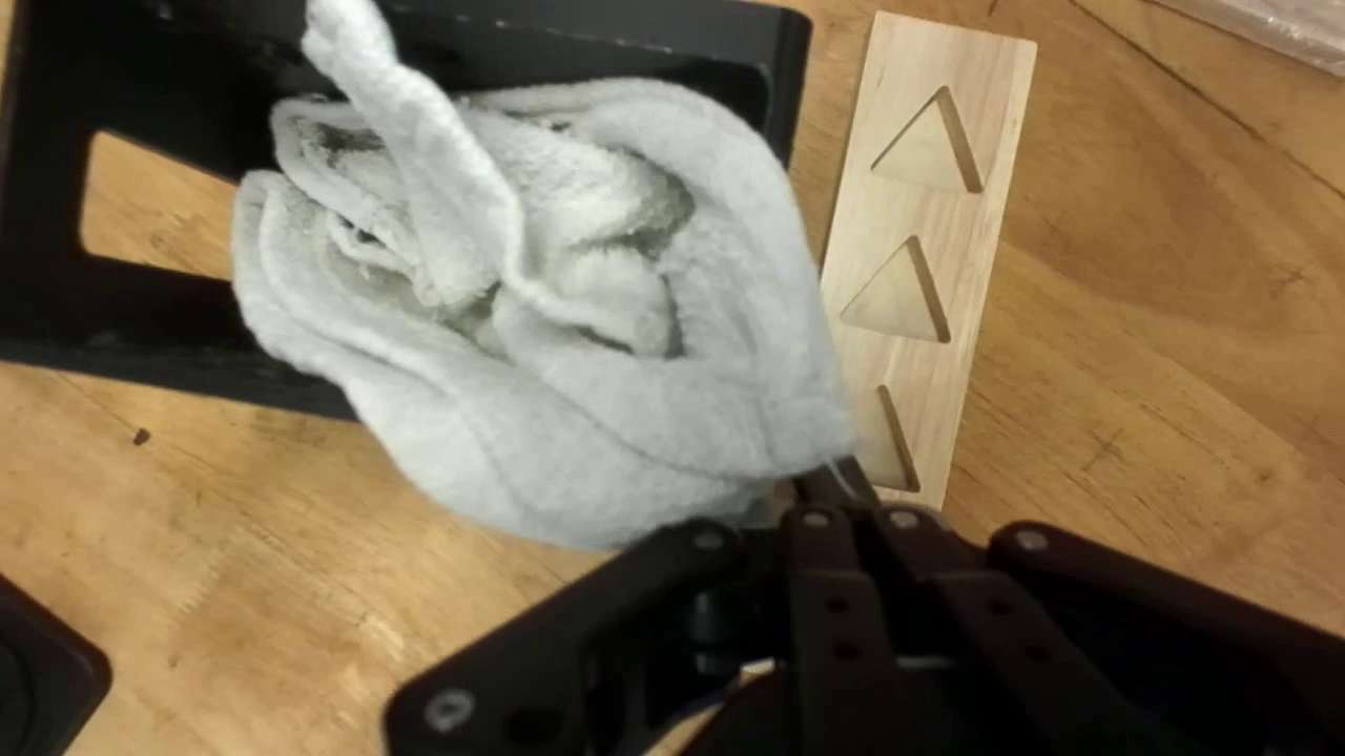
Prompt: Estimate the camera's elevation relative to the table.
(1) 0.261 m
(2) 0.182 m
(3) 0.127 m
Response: 1

